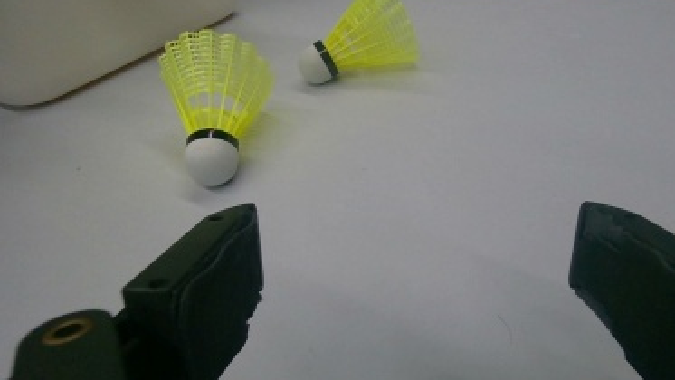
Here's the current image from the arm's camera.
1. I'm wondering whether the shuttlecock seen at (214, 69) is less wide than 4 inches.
yep
